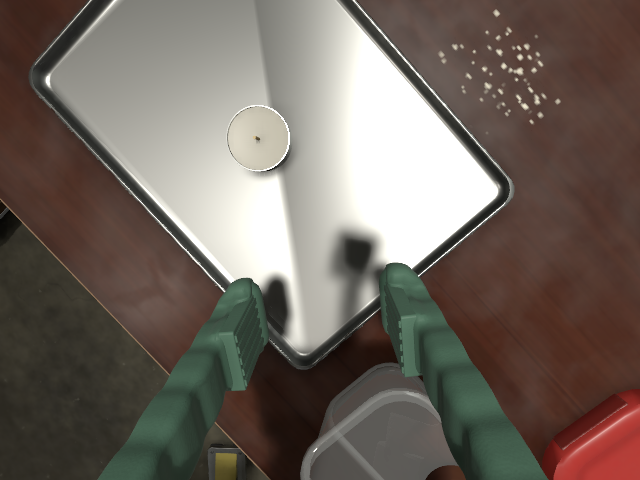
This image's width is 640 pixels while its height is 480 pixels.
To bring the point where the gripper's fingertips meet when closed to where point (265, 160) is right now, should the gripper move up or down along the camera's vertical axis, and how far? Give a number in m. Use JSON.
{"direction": "up", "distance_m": 0.077}

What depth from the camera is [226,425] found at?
27.9cm

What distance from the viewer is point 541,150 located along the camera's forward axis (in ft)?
0.782

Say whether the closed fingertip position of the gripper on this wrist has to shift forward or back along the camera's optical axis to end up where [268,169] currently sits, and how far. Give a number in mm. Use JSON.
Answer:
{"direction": "forward", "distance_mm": 59}

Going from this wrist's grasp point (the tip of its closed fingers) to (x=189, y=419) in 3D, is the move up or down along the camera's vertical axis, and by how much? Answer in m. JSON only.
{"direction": "down", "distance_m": 0.021}

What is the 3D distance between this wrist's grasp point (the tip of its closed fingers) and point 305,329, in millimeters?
93

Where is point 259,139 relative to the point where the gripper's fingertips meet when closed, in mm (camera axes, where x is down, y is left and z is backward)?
(-89, 37, -58)

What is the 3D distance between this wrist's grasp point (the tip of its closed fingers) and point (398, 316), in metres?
0.046

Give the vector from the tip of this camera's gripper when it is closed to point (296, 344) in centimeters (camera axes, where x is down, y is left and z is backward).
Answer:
(4.1, 1.7, -8.9)

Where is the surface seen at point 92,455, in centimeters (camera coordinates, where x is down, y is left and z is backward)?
(62.8, 66.4, -113.9)

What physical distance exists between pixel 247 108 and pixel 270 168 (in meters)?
0.037

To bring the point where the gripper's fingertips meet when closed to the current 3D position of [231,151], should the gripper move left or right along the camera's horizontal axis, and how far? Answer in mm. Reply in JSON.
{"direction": "left", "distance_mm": 54}

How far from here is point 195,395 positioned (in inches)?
4.57

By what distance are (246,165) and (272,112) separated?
35mm

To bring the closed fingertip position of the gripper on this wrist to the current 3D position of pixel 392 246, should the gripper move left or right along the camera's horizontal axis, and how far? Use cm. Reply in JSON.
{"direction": "right", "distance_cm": 4.5}

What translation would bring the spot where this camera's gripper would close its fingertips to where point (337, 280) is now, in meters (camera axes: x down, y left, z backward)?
(-0.003, -0.010, -0.081)

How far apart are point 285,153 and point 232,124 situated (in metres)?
0.036

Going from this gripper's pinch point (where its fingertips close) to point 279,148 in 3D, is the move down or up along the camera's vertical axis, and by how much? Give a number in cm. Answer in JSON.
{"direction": "up", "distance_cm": 8.4}

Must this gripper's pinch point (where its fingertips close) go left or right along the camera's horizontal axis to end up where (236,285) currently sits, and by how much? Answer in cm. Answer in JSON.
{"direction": "left", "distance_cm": 3.6}

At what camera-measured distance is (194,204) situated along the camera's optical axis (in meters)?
0.256
